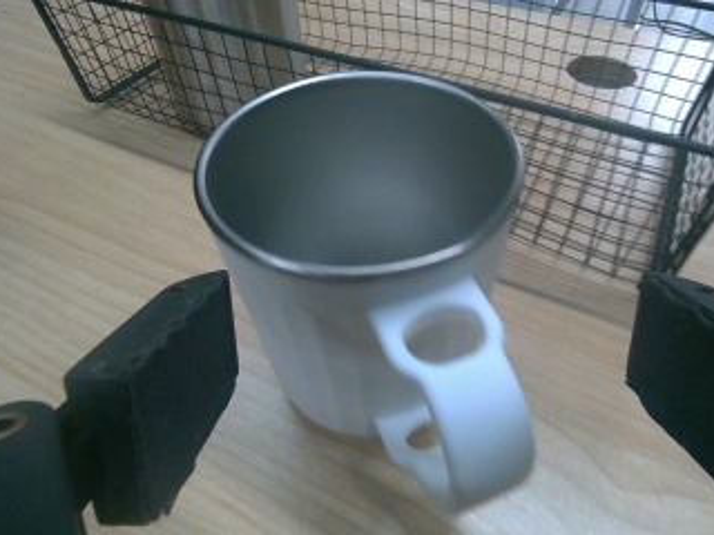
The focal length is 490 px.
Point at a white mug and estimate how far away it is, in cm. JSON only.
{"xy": [362, 168], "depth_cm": 17.3}
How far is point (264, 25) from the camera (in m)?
0.268
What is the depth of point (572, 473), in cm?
17.2
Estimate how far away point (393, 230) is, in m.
0.182
